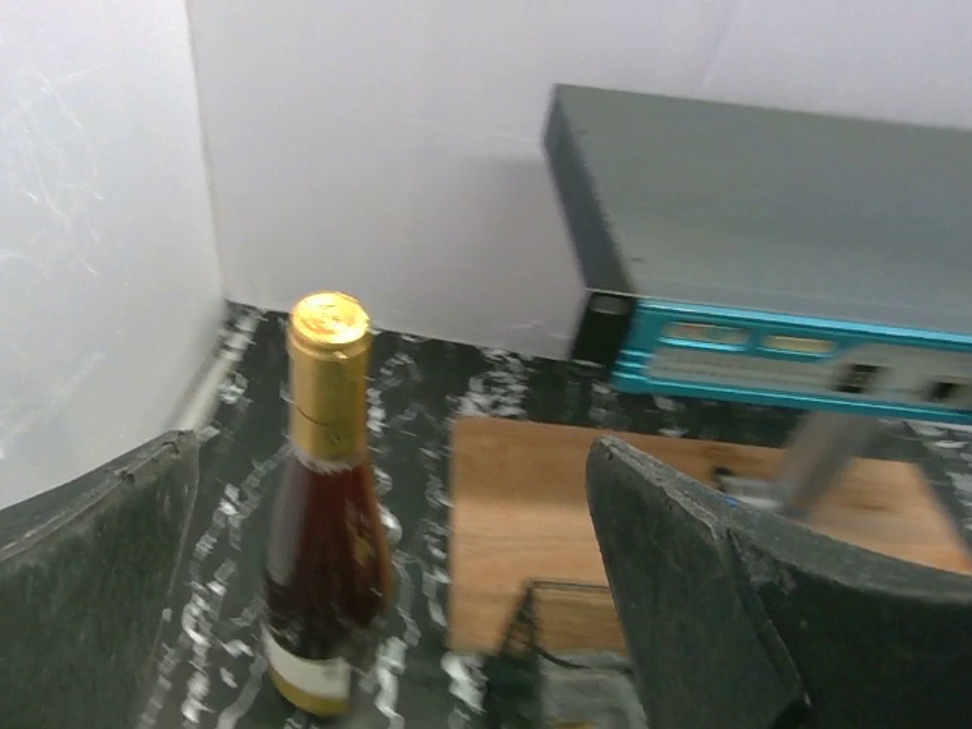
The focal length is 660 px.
the wine bottle offset left or right of the jaws	left by 3.1 centimeters
approach-axis distance from fingertips to the wine bottle	5.2 centimeters
lateral gap from the jaws to the brown wooden board @ (521,520)	right by 10.4 centimeters
the brown wooden board @ (521,520) forward separation from the jaw tips along the approach axis	17.3 centimeters
